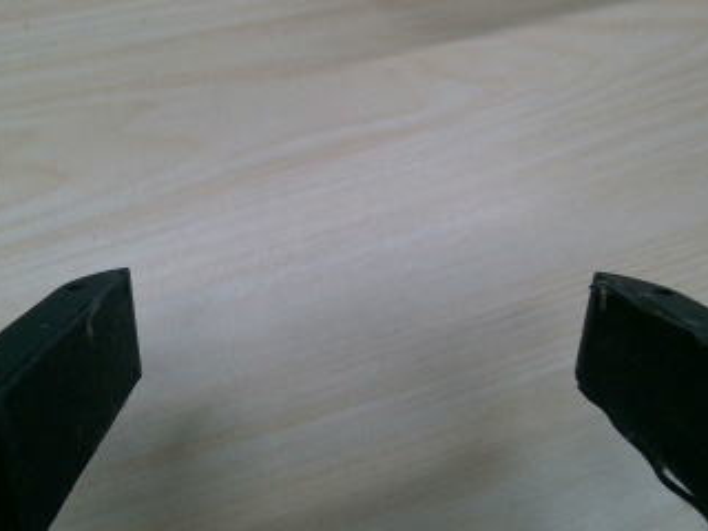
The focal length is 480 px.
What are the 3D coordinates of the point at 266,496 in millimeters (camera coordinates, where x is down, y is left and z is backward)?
(48, 18, -99)

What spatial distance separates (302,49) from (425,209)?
0.08m

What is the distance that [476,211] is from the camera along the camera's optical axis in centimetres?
14.0

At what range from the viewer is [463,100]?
0.532ft

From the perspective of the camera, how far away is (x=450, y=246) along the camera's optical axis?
13.3cm

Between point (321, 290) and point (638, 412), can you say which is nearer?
point (638, 412)

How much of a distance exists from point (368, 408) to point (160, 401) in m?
0.05

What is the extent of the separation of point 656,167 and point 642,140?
11 mm

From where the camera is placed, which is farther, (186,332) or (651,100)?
(651,100)

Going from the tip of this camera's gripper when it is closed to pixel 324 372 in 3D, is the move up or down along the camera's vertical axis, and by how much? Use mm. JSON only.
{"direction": "down", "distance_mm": 18}

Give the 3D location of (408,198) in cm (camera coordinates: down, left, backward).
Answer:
(-1.9, -1.5, -14.0)

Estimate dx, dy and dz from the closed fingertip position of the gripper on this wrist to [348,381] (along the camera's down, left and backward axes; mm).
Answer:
(20, 2, 1)

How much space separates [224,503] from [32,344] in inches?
2.19

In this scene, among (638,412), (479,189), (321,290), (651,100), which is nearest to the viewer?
(638,412)

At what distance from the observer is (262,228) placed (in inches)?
5.15

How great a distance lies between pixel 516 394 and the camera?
0.12 meters

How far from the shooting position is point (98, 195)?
0.13 m

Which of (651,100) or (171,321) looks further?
(651,100)

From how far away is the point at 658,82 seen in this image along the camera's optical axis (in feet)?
0.57

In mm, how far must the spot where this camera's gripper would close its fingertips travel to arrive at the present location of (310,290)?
15

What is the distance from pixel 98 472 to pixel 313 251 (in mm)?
72

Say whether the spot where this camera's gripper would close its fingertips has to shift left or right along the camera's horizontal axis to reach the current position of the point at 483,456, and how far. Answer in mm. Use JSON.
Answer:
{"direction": "right", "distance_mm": 28}

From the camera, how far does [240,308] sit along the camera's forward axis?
11.9 cm

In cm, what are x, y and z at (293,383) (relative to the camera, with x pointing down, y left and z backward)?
(2.8, 1.4, -11.1)

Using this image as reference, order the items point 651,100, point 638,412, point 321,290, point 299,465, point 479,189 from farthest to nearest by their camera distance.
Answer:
point 651,100 → point 479,189 → point 321,290 → point 299,465 → point 638,412

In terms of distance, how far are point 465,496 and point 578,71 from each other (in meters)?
0.15

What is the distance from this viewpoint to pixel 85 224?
0.414 ft
